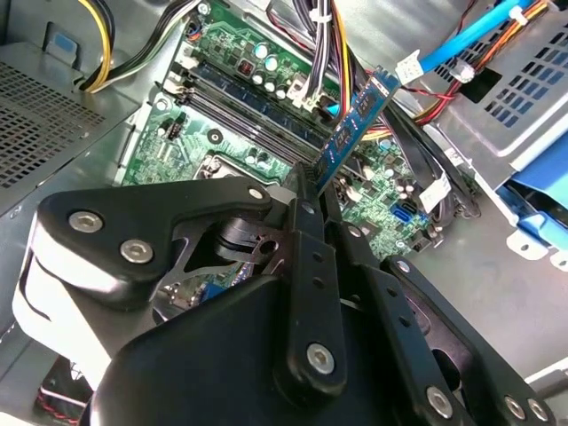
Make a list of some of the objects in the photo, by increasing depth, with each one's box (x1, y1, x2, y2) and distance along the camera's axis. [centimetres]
- blue plastic bracket: [512, 133, 568, 209]; 11.9 cm
- blue plastic bracket: [518, 211, 568, 251]; 12.1 cm
- blue cable: [419, 0, 532, 74]; 16.8 cm
- black cable bundle: [294, 0, 336, 98]; 17.1 cm
- yellow cable: [78, 0, 111, 92]; 21.0 cm
- blue cable: [186, 22, 201, 36]; 21.8 cm
- green motherboard: [122, 2, 430, 257]; 27.0 cm

